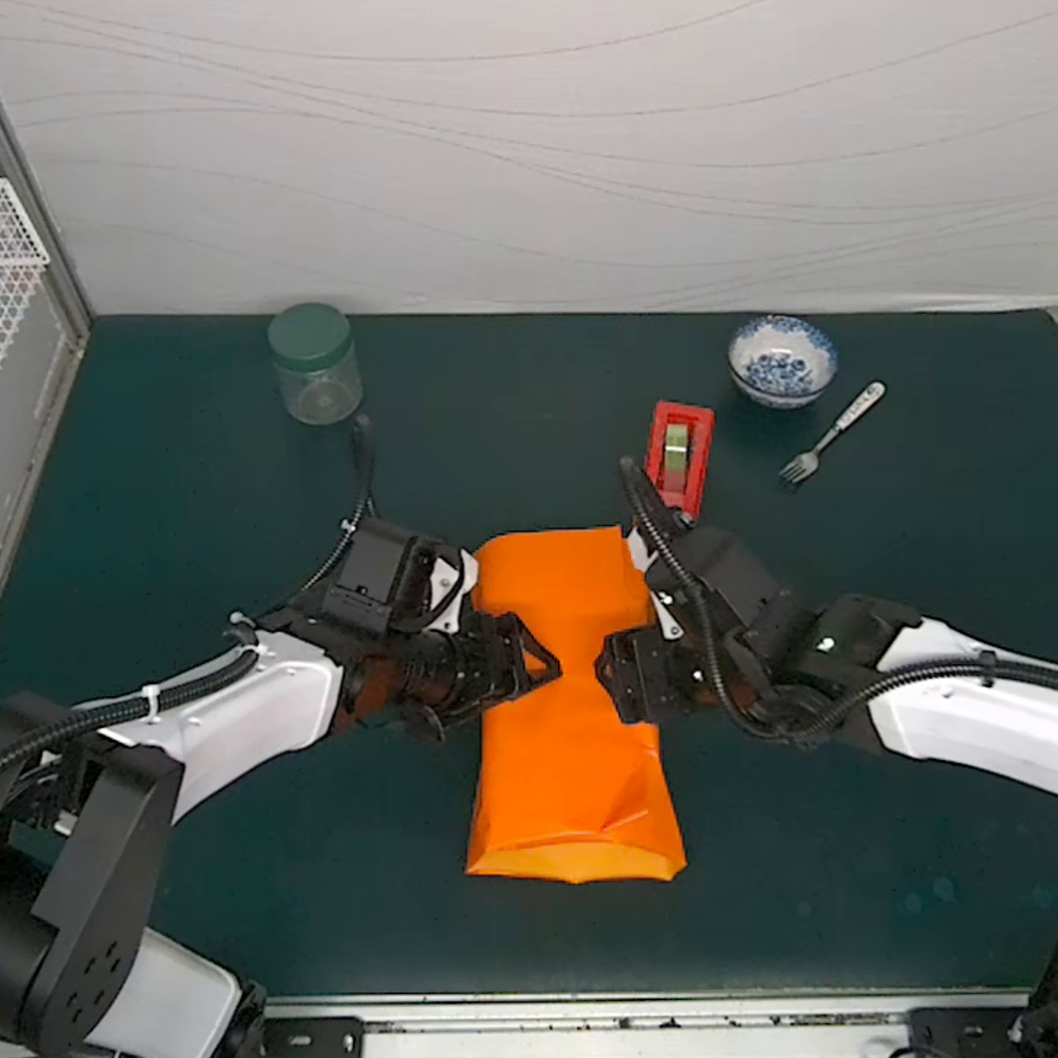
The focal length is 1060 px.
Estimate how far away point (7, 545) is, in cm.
109.9
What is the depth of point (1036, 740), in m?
0.518
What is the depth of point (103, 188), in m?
1.136
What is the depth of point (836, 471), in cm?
111.8
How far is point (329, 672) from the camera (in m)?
0.635
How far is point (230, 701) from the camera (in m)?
0.558
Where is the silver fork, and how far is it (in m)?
(804, 467), 1.115 m
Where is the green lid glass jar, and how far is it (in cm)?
(313, 350), 107.4 cm
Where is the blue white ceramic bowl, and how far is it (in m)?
(782, 361), 1.182 m
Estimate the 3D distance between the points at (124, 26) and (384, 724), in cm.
68.6
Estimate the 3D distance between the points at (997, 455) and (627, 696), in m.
0.588
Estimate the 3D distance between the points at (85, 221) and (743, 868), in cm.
93.6
